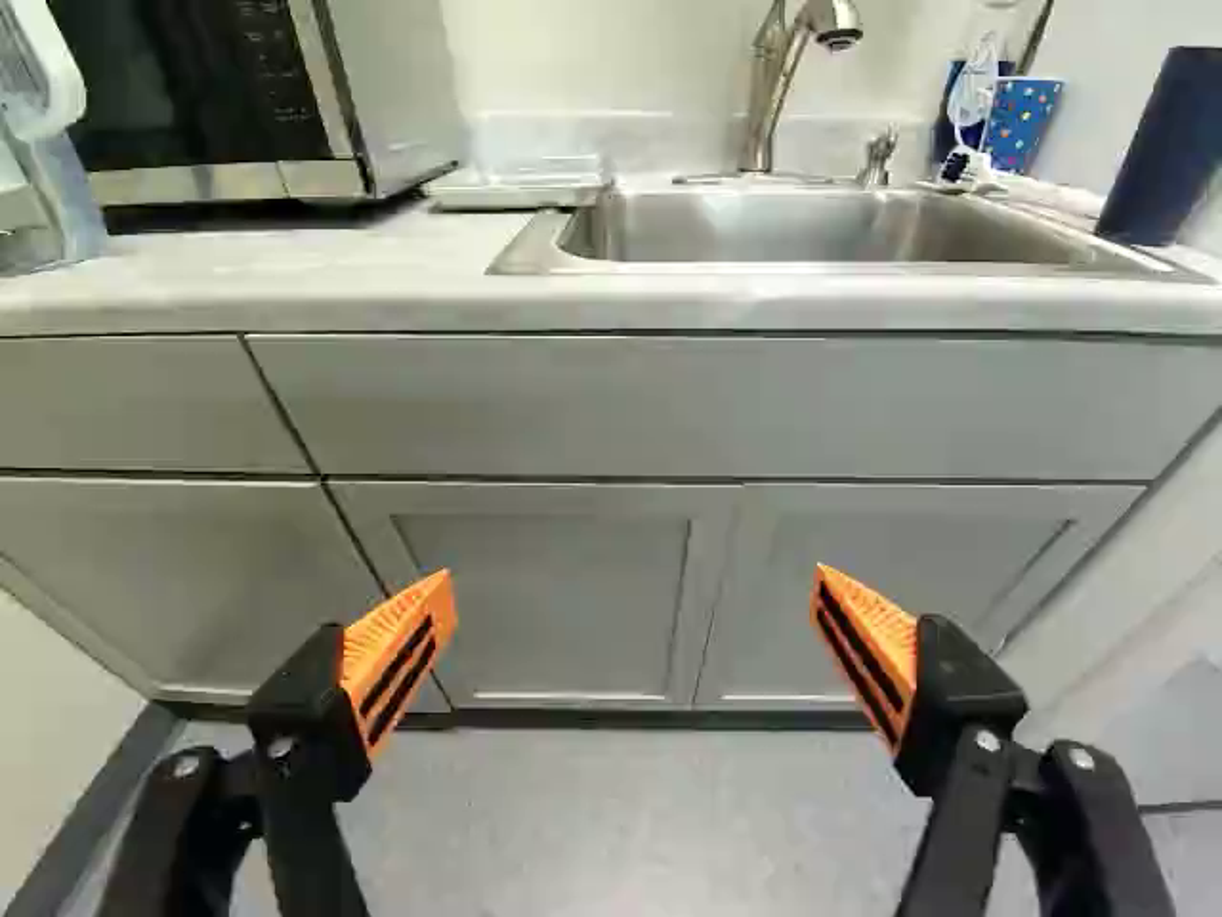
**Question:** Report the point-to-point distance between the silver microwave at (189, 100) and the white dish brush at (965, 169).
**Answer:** Estimated: 0.958m.

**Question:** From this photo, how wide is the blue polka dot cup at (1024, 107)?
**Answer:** 0.076m

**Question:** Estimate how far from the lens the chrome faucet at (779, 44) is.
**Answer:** It's 0.632m away.

